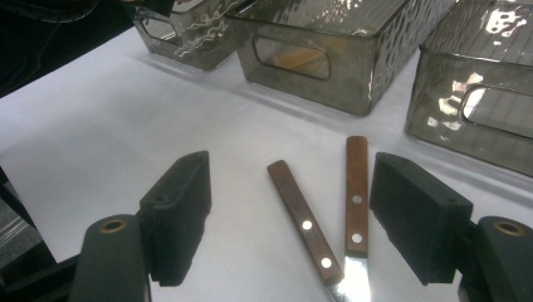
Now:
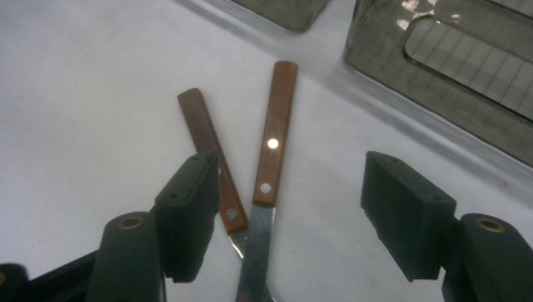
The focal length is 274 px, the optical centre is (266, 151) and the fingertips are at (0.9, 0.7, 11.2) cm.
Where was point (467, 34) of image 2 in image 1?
[520, 94]
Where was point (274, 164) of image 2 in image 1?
[361, 217]
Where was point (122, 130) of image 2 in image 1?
[219, 196]
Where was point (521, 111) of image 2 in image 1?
out of view
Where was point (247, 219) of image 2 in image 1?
[341, 268]
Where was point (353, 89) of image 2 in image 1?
[421, 155]
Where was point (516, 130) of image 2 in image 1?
out of view
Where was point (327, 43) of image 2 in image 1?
[388, 122]
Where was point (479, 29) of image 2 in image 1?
[530, 89]
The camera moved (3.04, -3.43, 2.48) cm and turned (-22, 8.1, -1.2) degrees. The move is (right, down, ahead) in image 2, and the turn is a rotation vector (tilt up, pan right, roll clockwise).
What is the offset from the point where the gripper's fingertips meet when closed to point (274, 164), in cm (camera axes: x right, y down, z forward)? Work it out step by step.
Match in image 1: (361, 217)
Lens distortion: small
Corrected for the turn = (361, 217) rotated by (22, -8.1, 1.2) degrees = (317, 111)
Shift in y = 111 − 164 = -53 px
Pixels from centre = 111 − 151 = -40 px
Depth = (focal length × move down − pixels from centre × move ahead) / shift = (274 × (-3.43) − (-40) × 2.48) / (-53) = (-939.82 − (-99.2)) / (-53) = -840.62 / (-53) = 15.9 cm
Right of the camera = (x − centre x) × depth / focal length = (274 − 266) × 15.9 / 274 = 0.5 cm
Down from the camera = (y − centre y) × depth / focal length = (164 − 151) × 15.9 / 274 = 0.8 cm
From the fingertips = (right, down, depth) − fingertips = (0.5, 0.8, 15.9) − (0.9, 0.7, 11.2) = (-0.4, 0.1, 4.7) cm
Would closing now pinch that exact spot? no
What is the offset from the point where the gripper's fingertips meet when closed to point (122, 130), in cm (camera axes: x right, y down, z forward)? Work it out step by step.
Match in image 1: (219, 196)
Lens distortion: small
Corrected for the turn = (219, 196) rotated by (22, -8.1, 1.2) degrees = (177, 87)
Shift in x = 177 − 122 = 55 px
Pixels from centre = 177 − 266 = -89 px
Depth = (focal length × move right − pixels from centre × move ahead) / shift = (274 × 3.04 − (-89) × 2.48) / 55 = (832.96 − (-220.72)) / 55 = 1053.68 / 55 = 19.2 cm
Right of the camera = (x − centre x) × depth / focal length = (122 − 266) × 19.2 / 274 = -10.1 cm
Down from the camera = (y − centre y) × depth / focal length = (130 − 151) × 19.2 / 274 = -1.5 cm
From the fingertips = (right, down, depth) − fingertips = (-10.1, -1.5, 19.2) − (0.9, 0.7, 11.2) = (-11.0, -2.2, 8.0) cm
Would closing now pinch that exact spot? no
